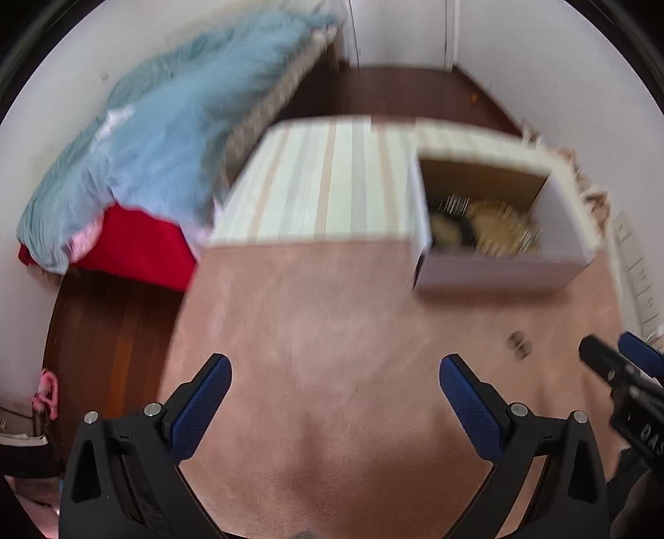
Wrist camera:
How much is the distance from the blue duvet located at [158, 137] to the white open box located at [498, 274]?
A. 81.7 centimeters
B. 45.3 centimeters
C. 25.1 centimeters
B. 45.3 centimeters
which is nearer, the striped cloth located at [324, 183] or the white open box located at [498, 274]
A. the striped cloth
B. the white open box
B. the white open box
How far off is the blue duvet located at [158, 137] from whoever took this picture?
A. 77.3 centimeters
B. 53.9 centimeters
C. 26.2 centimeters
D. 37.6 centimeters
C. 26.2 centimeters
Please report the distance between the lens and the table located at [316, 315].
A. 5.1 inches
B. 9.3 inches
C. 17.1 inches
B. 9.3 inches
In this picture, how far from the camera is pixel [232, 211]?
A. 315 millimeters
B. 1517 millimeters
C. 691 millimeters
A. 315 millimeters
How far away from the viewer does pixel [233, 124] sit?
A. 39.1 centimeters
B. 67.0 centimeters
A. 39.1 centimeters
